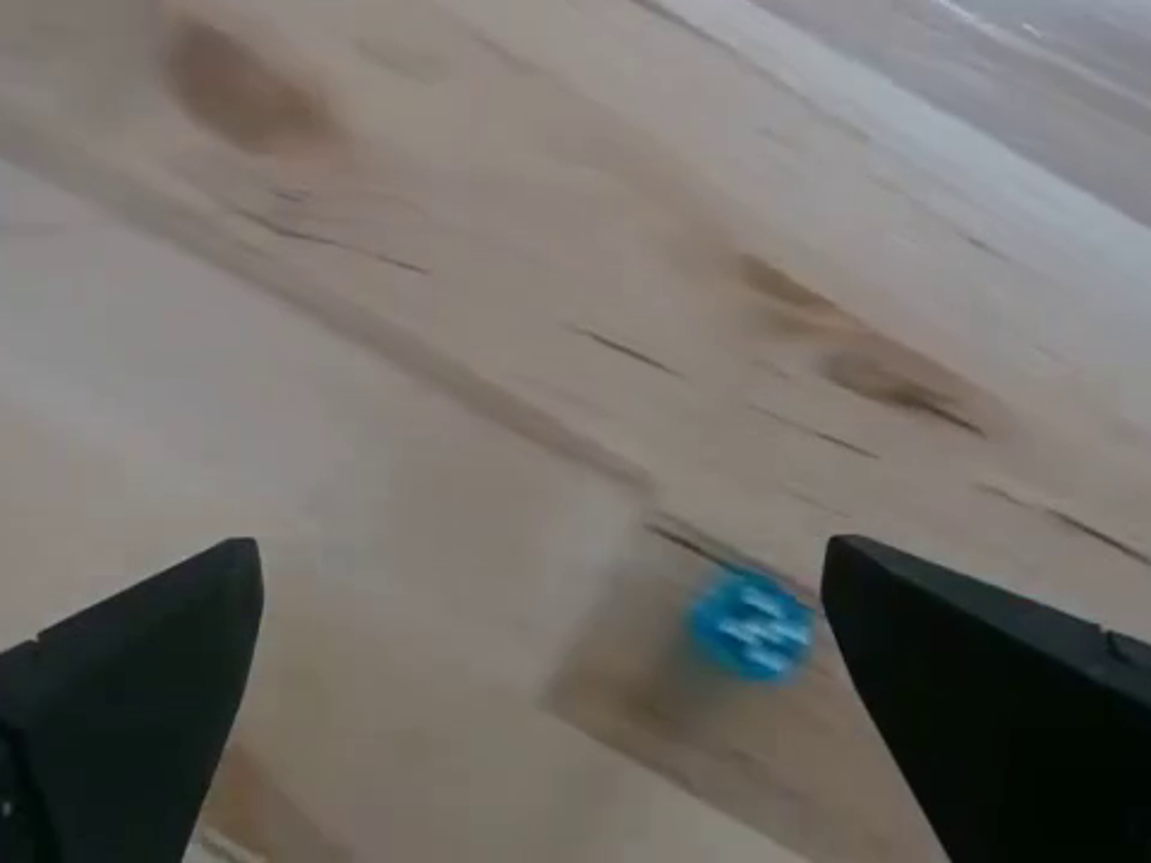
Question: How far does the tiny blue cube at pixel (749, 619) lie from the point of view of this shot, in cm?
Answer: 12.4 centimetres from the camera.

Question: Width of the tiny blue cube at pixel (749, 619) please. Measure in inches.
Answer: About 0.7 inches across.

